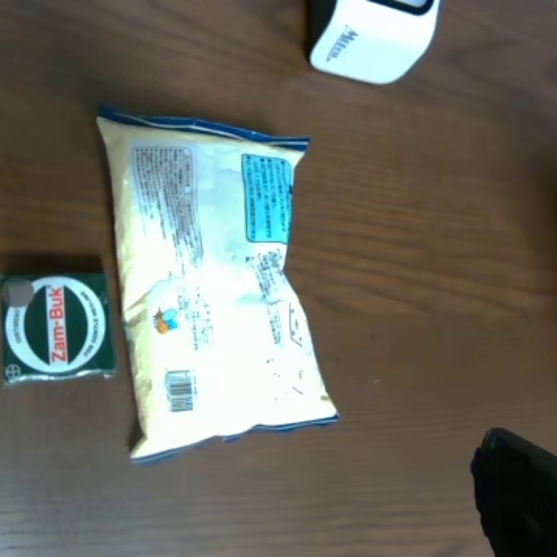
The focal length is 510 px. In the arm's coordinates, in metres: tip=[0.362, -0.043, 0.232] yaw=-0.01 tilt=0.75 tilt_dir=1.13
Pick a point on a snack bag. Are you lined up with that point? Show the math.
Snack bag: at (229, 381)
Spot straight below the gripper: (87, 408)
Error right in the image ~ 0.078 m
Error up in the image ~ 0.017 m
Image right, in the arm's axes = (cos(yaw), sin(yaw)) = (cos(-0.01), sin(-0.01)) = (1.000, -0.010)
Image up, in the arm's axes = (-sin(yaw), cos(yaw)) = (0.010, 1.000)
Move = error right * image right + error up * image up = 0.078 * (1.000, -0.010) + 0.017 * (0.010, 1.000) = (0.078, 0.016) m
New position = tip + move = (0.362, -0.043) + (0.078, 0.016) = (0.440, -0.027) m
Length of the move = sqrt(0.078**2 + 0.016**2) = 0.080 m
Lined up (within 0.02 m)? 0.080 >= 0.02, so no
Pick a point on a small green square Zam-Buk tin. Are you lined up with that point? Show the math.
Small green square Zam-Buk tin: at (56, 305)
Spot straight below the gripper: (87, 408)
Error right in the image ~ -0.024 m
Error up in the image ~ 0.059 m
Image right, in the arm's axes = (cos(yaw), sin(yaw)) = (cos(-0.01), sin(-0.01)) = (1.000, -0.010)
Image up, in the arm's axes = (-sin(yaw), cos(yaw)) = (0.010, 1.000)
Move = error right * image right + error up * image up = -0.024 * (1.000, -0.010) + 0.059 * (0.010, 1.000) = (-0.023, 0.059) m
New position = tip + move = (0.362, -0.043) + (-0.023, 0.059) = (0.339, 0.016) m
Length of the move = sqrt((-0.023)**2 + 0.059**2) = 0.063 m
Lined up (within 0.02 m)? 0.063 >= 0.02, so no
